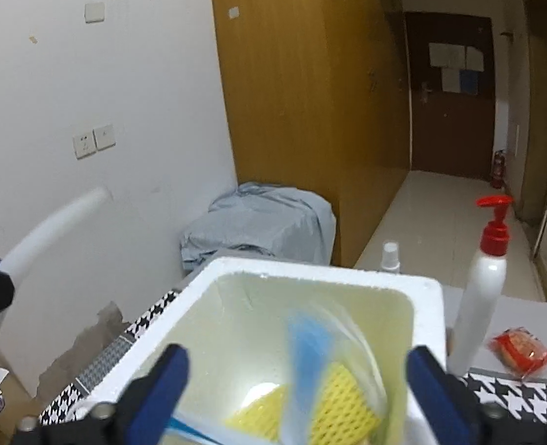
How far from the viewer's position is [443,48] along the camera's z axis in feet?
8.71

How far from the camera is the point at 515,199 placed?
2163 mm

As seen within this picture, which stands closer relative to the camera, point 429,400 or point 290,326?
point 429,400

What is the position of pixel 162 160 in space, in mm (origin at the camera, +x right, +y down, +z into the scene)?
(-481, -279, 1236)

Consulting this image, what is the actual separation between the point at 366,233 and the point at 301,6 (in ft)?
4.74

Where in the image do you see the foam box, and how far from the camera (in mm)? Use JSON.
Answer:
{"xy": [423, 294], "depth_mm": 170}

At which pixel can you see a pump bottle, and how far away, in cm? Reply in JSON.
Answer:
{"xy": [482, 284], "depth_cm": 21.5}

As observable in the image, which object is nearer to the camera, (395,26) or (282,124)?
(282,124)

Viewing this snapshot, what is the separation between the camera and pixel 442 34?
2.58 m

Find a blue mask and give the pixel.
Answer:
(303,373)

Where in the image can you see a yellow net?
[345, 415]

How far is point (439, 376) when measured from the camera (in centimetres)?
7.1

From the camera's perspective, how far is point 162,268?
1.29m

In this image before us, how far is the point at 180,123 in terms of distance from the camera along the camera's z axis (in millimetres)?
1284

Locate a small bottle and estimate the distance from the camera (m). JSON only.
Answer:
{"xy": [391, 256], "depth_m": 0.295}

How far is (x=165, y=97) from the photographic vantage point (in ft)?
3.88

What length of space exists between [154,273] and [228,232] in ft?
1.26

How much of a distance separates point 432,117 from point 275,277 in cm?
368.1

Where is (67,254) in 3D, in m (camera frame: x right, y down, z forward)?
(-0.745, 0.085, 0.897)

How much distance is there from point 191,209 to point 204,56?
0.78 meters

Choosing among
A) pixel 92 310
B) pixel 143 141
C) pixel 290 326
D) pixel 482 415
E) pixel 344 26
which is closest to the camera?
pixel 482 415

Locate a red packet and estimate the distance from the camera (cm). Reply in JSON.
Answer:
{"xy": [522, 346], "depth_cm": 24.1}

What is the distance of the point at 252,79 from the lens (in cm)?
137.2
